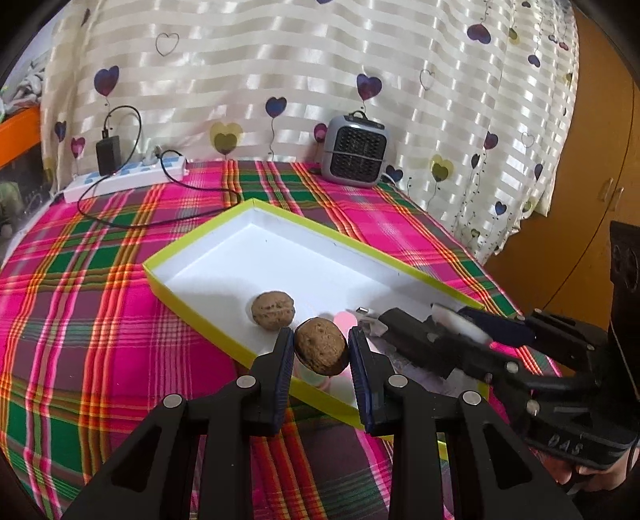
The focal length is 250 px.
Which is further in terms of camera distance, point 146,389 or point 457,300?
point 457,300

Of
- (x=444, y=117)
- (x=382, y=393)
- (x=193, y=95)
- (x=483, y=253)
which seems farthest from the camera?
(x=483, y=253)

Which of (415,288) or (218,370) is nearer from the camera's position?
(218,370)

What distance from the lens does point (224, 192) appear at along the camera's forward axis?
1.131 feet

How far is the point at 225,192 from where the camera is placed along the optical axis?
0.345m

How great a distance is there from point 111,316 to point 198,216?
0.169 metres

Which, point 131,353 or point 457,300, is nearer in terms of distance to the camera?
point 131,353

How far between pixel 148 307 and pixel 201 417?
15.4 cm

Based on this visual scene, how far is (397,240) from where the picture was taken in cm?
33.0

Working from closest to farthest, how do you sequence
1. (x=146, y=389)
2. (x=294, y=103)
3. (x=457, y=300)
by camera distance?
(x=146, y=389)
(x=457, y=300)
(x=294, y=103)

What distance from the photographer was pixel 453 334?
0.121 metres

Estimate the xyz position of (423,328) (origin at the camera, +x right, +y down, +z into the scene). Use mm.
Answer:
(73, 40, 160)

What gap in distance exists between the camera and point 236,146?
43.8 cm

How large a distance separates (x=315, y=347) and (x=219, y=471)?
0.229 feet

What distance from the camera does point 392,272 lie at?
239 mm

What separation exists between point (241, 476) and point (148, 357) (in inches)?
5.75

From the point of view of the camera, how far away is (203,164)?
16.69 inches

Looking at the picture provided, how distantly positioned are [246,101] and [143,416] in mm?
494

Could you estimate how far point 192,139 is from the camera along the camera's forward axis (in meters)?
0.389

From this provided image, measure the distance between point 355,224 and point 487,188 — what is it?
25.00 inches

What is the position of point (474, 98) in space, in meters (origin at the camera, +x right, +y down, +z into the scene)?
(0.386, -0.433, 0.408)

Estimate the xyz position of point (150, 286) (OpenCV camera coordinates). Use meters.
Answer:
(-0.155, 0.013, 0.187)

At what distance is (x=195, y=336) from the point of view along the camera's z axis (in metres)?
0.165
